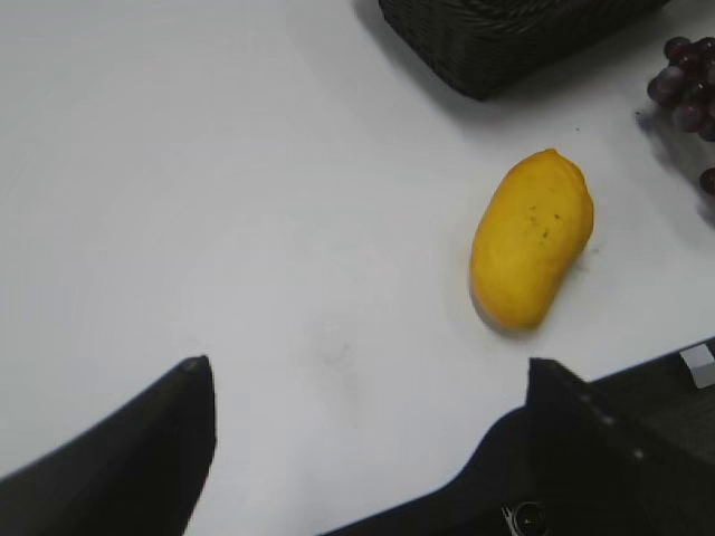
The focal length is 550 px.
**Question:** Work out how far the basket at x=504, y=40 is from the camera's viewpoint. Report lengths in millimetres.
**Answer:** That's 357 millimeters.

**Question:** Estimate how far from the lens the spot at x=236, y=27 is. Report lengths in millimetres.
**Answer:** It's roughly 456 millimeters from the lens.

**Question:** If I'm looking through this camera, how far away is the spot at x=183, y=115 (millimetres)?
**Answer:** The spot at x=183, y=115 sits about 413 millimeters away.

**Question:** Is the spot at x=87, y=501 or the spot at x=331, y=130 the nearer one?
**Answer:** I'd say the spot at x=87, y=501.

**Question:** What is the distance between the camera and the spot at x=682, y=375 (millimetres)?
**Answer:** It's roughly 324 millimeters from the lens.

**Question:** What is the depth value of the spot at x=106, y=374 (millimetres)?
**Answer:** Roughly 327 millimeters.

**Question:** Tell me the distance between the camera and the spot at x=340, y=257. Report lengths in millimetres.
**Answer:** 360 millimeters from the camera.

